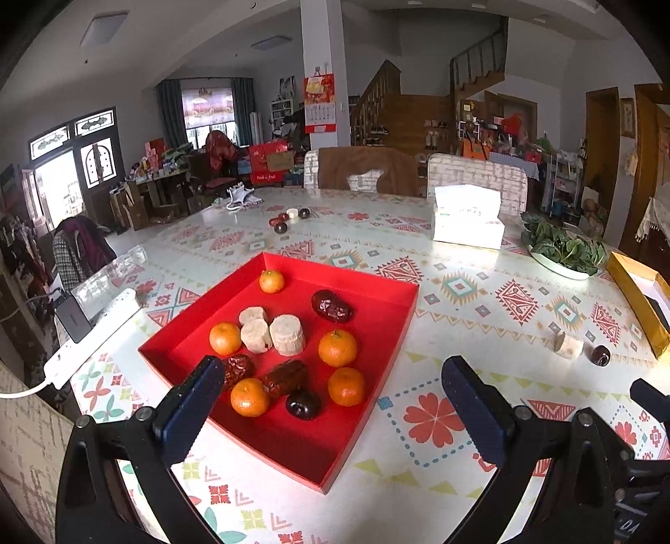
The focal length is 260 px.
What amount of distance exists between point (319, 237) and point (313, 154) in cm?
66.8

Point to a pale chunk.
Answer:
[569, 346]

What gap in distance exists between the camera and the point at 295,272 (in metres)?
0.36

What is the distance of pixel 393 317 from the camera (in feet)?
0.94

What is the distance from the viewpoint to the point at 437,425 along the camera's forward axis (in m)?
0.18

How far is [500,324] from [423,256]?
0.18m

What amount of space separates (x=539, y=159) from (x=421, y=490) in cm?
312.3

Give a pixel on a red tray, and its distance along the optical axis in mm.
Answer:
[376,293], 313 mm

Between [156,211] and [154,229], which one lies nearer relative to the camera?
[154,229]

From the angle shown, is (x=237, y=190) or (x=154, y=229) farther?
(x=154, y=229)

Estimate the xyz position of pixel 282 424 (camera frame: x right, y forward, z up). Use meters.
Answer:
(-0.043, 0.185, -0.117)

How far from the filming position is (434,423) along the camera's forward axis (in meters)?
0.18

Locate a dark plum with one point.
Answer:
(601, 355)

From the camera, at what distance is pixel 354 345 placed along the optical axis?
0.742ft

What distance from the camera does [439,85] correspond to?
325.6 centimetres

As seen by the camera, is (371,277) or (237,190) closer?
(371,277)

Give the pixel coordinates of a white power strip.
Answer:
[91, 335]

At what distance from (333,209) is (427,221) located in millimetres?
232

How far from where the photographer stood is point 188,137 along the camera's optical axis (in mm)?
4312

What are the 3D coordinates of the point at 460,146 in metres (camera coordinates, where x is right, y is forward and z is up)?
(1.278, 2.110, 1.372)

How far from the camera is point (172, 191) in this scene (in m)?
3.22
